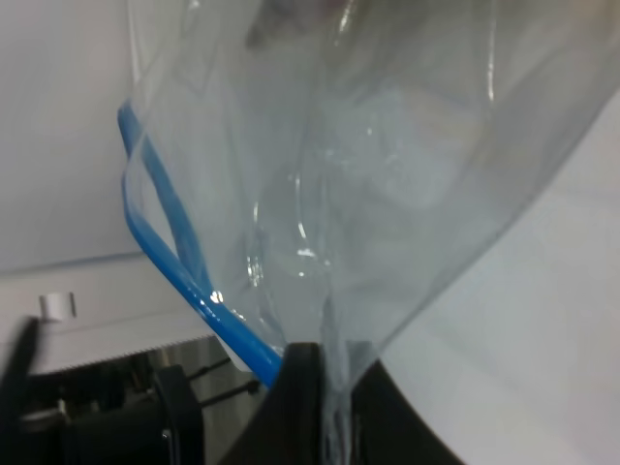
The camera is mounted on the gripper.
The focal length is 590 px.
From where this photo was taken, how far away is pixel [69, 95], in centimetres? A rough figure will do.
Answer:
77 cm
Where in the image do you see the bag, and how far from the camera (in centimetres)? (Use "unknown" if it's out of view.)
Answer:
[407, 156], 27 cm
Estimate the distance from the camera to pixel [125, 352]. (Unit: centimetres) A rough figure will do.
Answer:
148 cm
